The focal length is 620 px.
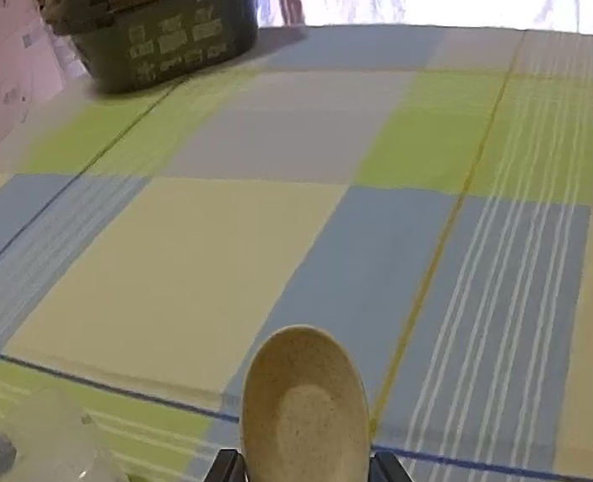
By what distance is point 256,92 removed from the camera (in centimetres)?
52.0

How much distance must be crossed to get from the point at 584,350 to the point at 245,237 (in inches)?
7.74

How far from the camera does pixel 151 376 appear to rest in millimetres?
292

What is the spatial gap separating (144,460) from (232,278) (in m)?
0.115

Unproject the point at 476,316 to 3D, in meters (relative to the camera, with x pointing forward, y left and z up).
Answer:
(0.284, -0.084, -0.034)

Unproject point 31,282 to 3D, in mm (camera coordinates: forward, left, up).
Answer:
(374, 167, -23)

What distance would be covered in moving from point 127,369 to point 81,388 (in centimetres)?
2.6

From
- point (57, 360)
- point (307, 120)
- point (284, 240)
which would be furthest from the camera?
point (307, 120)

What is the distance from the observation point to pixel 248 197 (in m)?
0.397

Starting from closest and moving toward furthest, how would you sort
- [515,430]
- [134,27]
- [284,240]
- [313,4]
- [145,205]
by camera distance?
[515,430], [284,240], [145,205], [134,27], [313,4]

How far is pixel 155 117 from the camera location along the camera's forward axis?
0.520 metres

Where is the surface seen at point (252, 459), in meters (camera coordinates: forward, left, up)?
(0.136, 0.010, -0.049)

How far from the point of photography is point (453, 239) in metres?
0.330

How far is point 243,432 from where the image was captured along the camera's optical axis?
13.9cm

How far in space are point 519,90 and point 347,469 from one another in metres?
0.387

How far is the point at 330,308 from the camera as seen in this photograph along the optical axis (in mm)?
307

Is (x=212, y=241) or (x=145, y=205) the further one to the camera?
(x=145, y=205)

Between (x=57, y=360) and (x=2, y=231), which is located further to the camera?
(x=2, y=231)

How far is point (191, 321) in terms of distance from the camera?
1.041ft

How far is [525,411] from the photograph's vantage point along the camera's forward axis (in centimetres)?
23.9

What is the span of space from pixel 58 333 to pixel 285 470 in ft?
0.768

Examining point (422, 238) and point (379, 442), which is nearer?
point (379, 442)

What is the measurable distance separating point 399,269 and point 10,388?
0.214m
